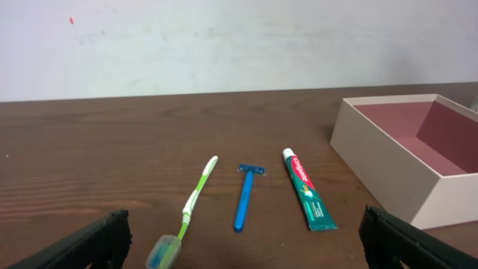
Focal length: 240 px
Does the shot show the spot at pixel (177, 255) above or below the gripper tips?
Below.
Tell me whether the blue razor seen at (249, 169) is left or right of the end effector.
Right.
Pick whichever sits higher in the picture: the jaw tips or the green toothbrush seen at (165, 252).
The jaw tips.
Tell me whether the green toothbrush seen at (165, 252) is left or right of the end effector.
Left.
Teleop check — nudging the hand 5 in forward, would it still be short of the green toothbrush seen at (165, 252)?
No.
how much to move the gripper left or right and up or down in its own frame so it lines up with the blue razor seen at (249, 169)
Right: 13 mm; down: 135 mm.
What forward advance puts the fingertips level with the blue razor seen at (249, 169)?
235 mm.
